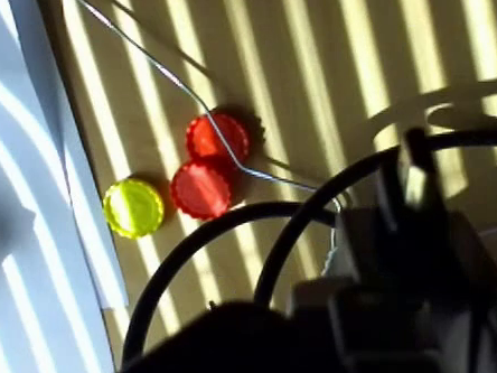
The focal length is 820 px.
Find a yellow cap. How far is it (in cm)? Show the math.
Location: (132, 196)
Opposite edges: (121, 182), (147, 234)
Size in pixels = √((147 - 121)² + (234 - 182)²) = 58 px
Actual size ≈ 3.0 cm
Depth = focal length · actual size / size in pixels = 820 · 3.0 / 58 = 42.4 cm
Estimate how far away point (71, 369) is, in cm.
46.1
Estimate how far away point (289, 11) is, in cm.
37.9
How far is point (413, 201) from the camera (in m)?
0.163
